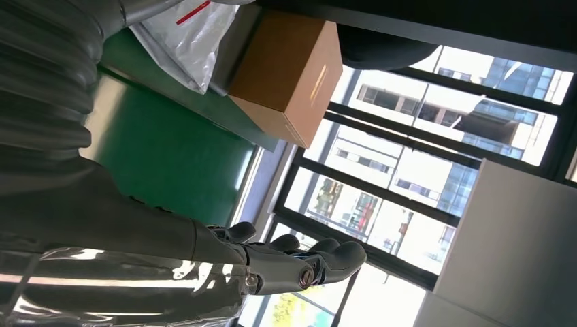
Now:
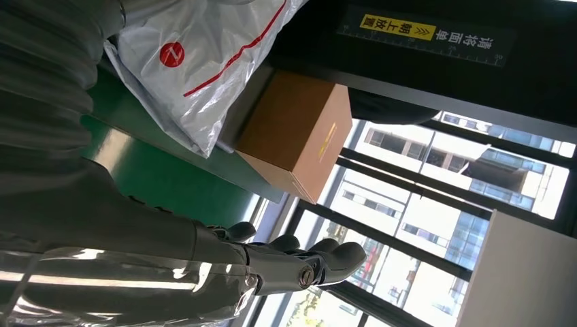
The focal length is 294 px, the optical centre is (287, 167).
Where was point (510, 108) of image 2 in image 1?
[493, 34]
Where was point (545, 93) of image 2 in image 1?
[528, 17]
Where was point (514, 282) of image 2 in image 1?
[499, 227]
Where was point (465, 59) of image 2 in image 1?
out of view
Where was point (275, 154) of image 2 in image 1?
[267, 96]
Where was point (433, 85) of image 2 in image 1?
[420, 15]
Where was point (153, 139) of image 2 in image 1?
[147, 79]
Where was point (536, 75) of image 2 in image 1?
out of view
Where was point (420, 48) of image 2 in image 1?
out of view
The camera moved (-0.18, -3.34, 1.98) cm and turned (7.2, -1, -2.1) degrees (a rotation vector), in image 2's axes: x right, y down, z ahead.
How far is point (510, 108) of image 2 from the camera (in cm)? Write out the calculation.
Match in image 1: (493, 34)
Lens distortion: small
Without the rotation = (493, 34) rotated by (-7.2, 1, 2.1) degrees = (495, 82)
Shift in y = 82 - 108 = -26 px
Pixels from centre = 82 - 167 = -85 px
Depth = (focal length · move down - pixels from centre · move ahead) / shift = (294 · (-3.34) - (-85) · 1.98) / (-26) = (-981.96 - (-168.3)) / (-26) = -813.66 / (-26) = 31.3 cm
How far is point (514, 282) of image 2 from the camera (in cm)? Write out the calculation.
Match in image 1: (499, 227)
Lens distortion: small
Without the rotation = (499, 227) rotated by (-7.2, 1, 2.1) degrees = (512, 276)
Shift in y = 276 - 282 = -6 px, too small to triangulate
Depth by eye ≈ 175.9 cm
